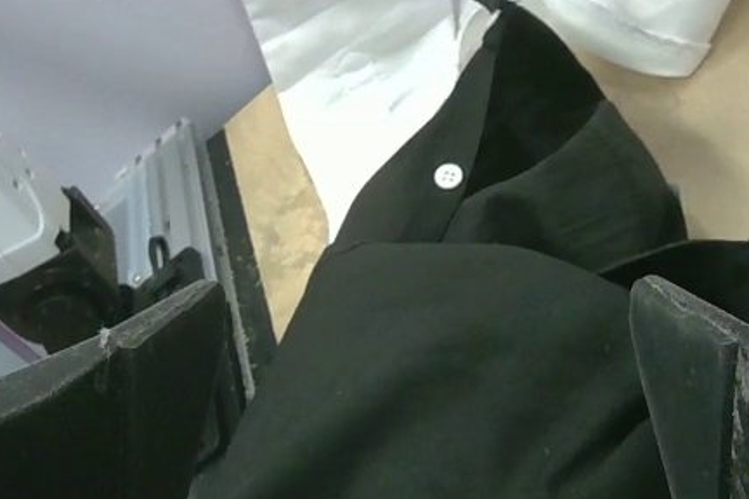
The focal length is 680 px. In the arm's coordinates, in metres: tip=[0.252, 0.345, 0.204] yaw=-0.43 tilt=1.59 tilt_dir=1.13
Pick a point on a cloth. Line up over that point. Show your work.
Cloth: at (444, 461)
Where the gripper would land: (525, 377)
Offset right in the image ≈ -0.028 m
Offset up in the image ≈ -0.016 m
Image right, in the arm's axes = (cos(yaw), sin(yaw)) = (cos(-0.43), sin(-0.43)) = (0.909, -0.417)
Image up, in the arm's axes = (-sin(yaw), cos(yaw)) = (0.417, 0.909)
Move = offset right × image right + offset up × image up = -0.028 × (0.909, -0.417) + (-0.016) × (0.417, 0.909) = (-0.032, -0.003) m
Goal = tip + move = (0.252, 0.345) + (-0.032, -0.003) = (0.220, 0.342) m
Distance to move = √((-0.032)² + (-0.003)²) = 0.032 m
Lined up to begin with (within 0.02 m)? 0.032 ≥ 0.02, so no
